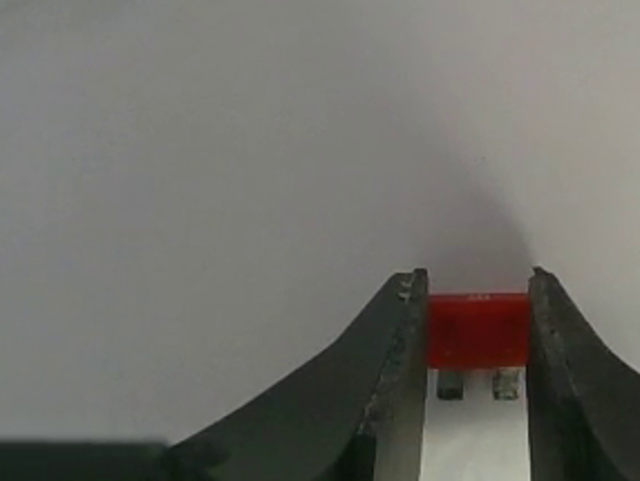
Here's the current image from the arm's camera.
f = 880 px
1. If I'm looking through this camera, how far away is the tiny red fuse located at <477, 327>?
14.6cm
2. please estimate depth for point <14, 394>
16.3cm
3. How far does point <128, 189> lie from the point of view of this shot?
15.5cm
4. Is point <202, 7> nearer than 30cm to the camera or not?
yes
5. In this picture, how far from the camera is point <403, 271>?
15.2cm
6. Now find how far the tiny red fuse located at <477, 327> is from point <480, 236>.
1.6cm
